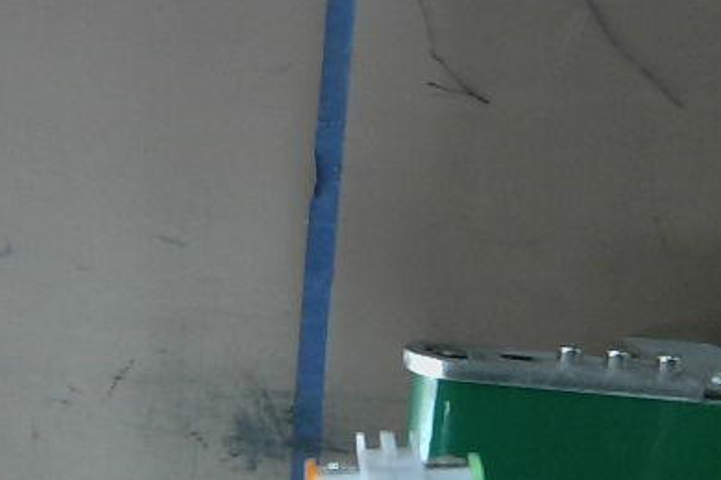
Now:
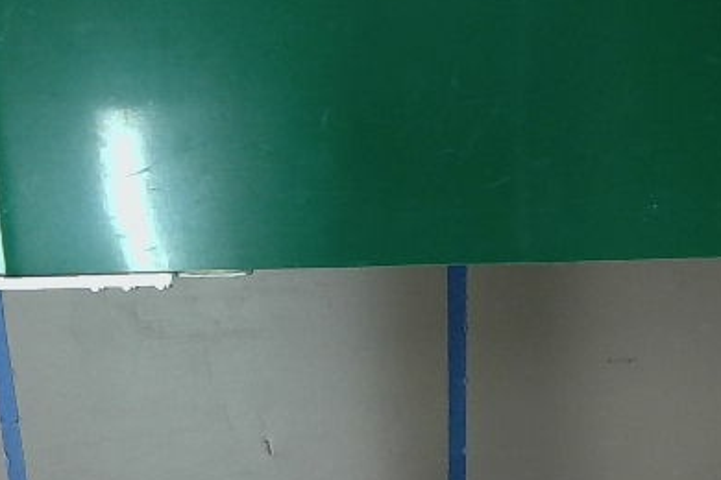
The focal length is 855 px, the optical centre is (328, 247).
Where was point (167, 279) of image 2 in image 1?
out of view
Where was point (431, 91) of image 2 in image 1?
out of view
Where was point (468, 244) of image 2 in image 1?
out of view
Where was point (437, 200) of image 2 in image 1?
out of view
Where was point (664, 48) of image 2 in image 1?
out of view
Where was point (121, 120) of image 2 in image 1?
out of view
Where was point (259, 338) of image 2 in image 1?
out of view
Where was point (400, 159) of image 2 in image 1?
out of view
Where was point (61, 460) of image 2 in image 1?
out of view
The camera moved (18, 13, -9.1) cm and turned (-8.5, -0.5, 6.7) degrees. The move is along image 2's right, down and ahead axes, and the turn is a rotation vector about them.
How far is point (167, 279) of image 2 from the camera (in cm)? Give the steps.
Match in image 1: out of view, so can't triangulate
Depth ~ 37.0 cm
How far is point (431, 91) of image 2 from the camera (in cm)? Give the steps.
Match in image 1: out of view, so can't triangulate
Depth ~ 35.5 cm
